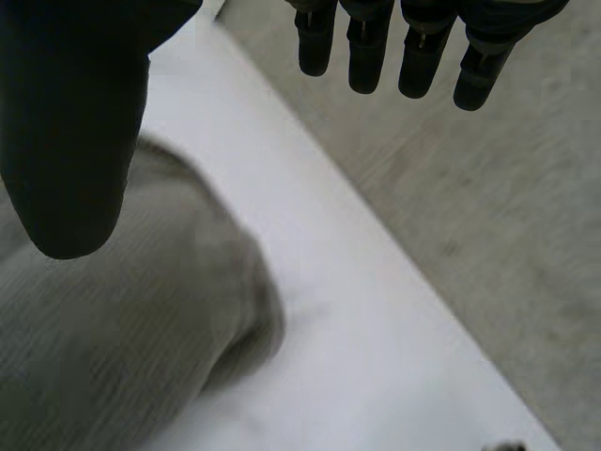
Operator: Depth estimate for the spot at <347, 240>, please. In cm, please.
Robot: It's 56.7 cm away.
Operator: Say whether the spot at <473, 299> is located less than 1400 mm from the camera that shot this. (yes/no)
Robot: yes
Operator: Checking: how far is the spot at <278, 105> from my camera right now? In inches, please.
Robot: Around 30.8 in.
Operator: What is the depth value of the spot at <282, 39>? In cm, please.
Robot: Somewhere near 82.6 cm.
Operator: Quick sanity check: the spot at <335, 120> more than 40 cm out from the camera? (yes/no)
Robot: yes
